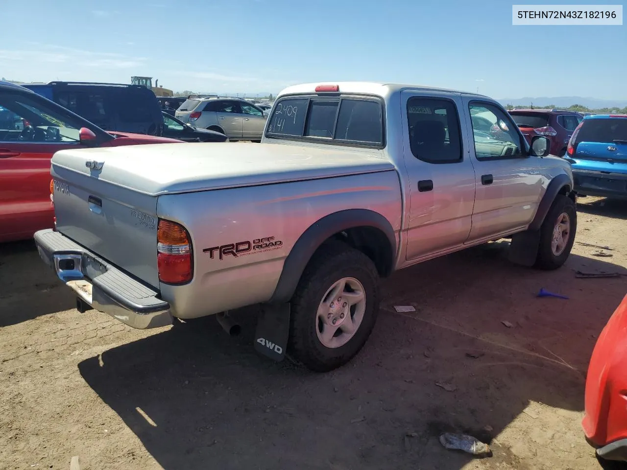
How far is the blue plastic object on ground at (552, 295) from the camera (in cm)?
505.5
